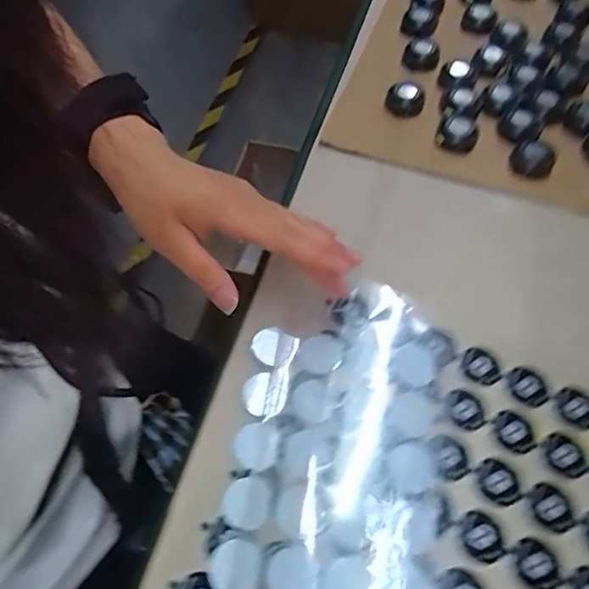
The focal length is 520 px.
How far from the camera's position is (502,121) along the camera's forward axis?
0.401 m

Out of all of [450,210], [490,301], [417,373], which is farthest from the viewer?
[490,301]

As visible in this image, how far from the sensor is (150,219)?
27.9 cm

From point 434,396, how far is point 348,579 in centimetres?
10.5

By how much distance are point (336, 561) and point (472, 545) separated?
68mm

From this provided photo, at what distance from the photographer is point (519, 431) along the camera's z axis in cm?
28.5

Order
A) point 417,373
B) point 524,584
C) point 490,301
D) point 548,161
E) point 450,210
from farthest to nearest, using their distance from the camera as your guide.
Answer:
point 490,301 > point 450,210 > point 548,161 > point 417,373 > point 524,584

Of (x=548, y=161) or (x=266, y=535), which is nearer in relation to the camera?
(x=266, y=535)

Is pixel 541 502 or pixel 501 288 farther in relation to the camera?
pixel 501 288

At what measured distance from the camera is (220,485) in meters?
0.272

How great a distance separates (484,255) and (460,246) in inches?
0.84

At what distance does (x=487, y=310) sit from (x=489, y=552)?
278 mm

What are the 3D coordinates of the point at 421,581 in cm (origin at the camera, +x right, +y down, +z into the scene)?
(6.1, 13.7, 25.0)

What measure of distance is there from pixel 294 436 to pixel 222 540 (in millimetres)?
62

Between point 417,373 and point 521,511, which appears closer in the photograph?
point 521,511

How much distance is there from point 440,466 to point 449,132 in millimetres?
240

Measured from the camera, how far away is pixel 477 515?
0.869 ft

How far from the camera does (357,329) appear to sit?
12.57 inches

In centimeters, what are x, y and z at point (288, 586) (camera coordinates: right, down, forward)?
(-0.3, 14.0, 25.2)

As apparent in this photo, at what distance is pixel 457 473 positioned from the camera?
27.5 cm

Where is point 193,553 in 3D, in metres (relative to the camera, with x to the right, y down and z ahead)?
(-0.049, 0.127, 0.257)

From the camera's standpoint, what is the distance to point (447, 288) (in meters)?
0.506

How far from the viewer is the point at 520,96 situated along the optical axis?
0.408 meters
